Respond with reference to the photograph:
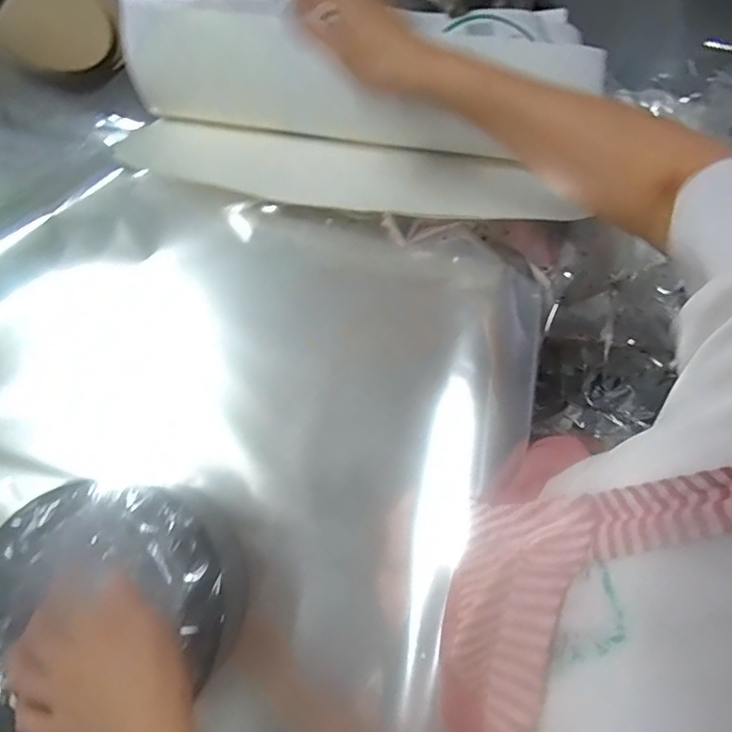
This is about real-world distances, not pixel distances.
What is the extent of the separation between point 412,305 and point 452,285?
0.051 metres

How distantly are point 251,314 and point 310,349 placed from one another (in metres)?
0.076

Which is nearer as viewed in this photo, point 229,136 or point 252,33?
point 252,33

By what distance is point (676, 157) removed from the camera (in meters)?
0.365

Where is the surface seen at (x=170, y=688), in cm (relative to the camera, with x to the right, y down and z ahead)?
(-12.9, 21.3, 33.7)

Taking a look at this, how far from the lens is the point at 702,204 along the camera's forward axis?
0.313 metres

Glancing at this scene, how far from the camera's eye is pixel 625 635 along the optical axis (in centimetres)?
21.7

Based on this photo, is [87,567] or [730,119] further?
[730,119]

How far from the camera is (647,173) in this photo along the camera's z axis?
375mm

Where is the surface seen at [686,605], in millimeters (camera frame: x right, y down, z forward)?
(124, 93, 203)

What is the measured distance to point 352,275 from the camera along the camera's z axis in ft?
1.897

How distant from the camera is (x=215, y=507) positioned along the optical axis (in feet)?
1.616

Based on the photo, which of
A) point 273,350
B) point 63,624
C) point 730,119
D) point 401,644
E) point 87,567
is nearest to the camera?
point 63,624

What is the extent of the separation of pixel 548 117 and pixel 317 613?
46.8 centimetres

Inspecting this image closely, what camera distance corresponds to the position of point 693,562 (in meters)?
0.207

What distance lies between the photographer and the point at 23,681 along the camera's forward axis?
35.9 centimetres

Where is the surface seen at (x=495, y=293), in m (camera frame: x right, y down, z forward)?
(0.146, -0.083, 0.585)

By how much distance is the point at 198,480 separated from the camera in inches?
19.46

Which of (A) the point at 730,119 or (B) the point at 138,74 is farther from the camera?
(A) the point at 730,119

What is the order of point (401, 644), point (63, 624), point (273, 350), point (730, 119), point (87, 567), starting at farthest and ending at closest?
point (730, 119) > point (273, 350) > point (401, 644) > point (87, 567) > point (63, 624)

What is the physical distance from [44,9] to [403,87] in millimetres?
480

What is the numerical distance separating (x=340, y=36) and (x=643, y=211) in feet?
0.919

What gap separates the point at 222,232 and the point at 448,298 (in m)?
0.263
